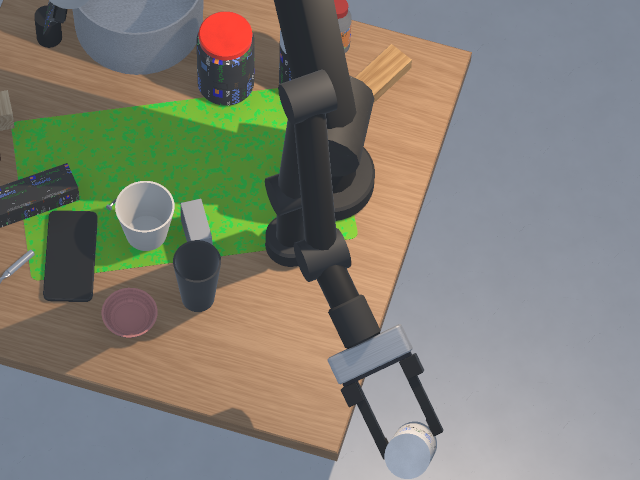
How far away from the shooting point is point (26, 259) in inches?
167.49

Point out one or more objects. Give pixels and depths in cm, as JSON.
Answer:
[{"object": "cup", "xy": [145, 214], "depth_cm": 429.6}, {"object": "jar", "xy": [225, 58], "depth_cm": 428.3}]

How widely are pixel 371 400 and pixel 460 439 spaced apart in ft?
0.525

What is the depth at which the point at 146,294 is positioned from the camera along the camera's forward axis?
13.838 ft

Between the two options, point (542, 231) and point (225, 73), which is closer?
point (225, 73)

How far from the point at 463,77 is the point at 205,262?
1.721ft

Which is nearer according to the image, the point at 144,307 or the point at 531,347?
the point at 144,307

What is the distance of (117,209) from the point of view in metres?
4.218

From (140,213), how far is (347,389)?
0.508 metres

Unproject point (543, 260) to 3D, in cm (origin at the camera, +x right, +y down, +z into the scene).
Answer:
(37.6, 3.5, 496.8)

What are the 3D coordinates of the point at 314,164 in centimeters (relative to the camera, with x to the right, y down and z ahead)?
(-0.7, -9.9, 387.9)

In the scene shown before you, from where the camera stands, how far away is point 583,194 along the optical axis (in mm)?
5032

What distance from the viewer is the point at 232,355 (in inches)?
165.23

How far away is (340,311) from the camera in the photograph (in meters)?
3.942

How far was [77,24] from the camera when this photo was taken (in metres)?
4.401

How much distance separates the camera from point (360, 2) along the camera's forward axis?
521.2 centimetres

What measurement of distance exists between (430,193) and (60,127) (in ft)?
2.865
